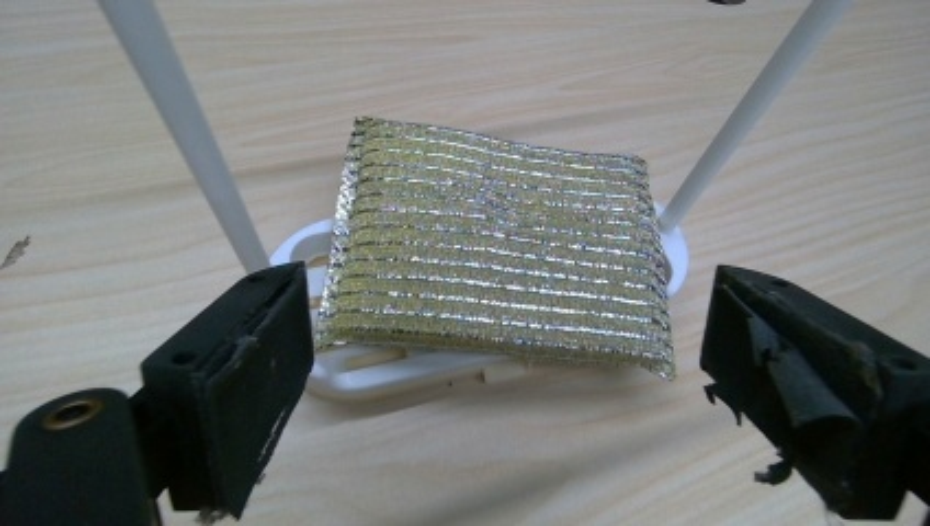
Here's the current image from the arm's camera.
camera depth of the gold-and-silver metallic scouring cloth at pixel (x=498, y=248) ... 16.9 cm
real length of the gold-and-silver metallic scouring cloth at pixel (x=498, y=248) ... 12.6 cm
